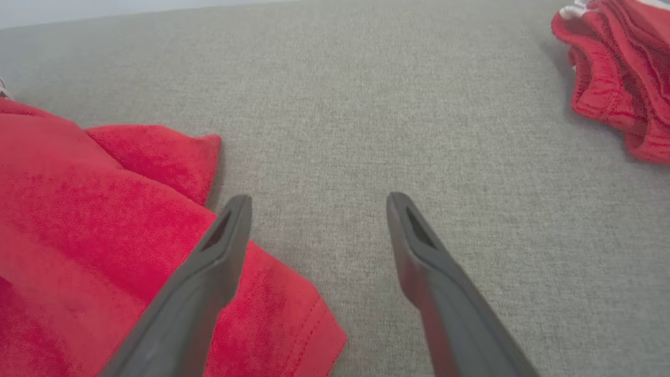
**Question:** Please report the distance between the lens and the spot at pixel 194,29. (in centimeters) Return JSON.
**Answer:** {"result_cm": 33.1}

**Question:** What's the depth to the spot at pixel 246,165 in centimeters? Return JSON.
**Answer:** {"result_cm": 20.1}

**Question:** How far is the spot at pixel 194,29 to the spot at pixel 511,44 in centimeters? Return JSON.
**Answer:** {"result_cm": 29.0}

**Question:** Does the spot at pixel 488,213 or the spot at pixel 511,44 sit farther from the camera? Return JSON.
**Answer:** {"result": "spot at pixel 511,44"}

**Question:** I want to know how far the spot at pixel 538,329 is from the camera. (in centimeters) Return JSON.
**Answer:** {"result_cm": 13.8}

**Question:** Judge whether the spot at pixel 145,51 lies more than 10cm away from the camera. Return JSON.
**Answer:** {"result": true}

**Question:** how about the spot at pixel 520,287, is it farther than 20cm from the camera
Return JSON.
**Answer:** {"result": false}

**Question:** The spot at pixel 145,51 to the spot at pixel 488,213, how far in centimeters? Return JSON.
**Answer:** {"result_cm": 31.6}

